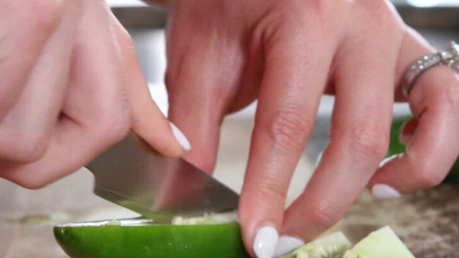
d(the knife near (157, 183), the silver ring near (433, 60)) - 115 millimeters.
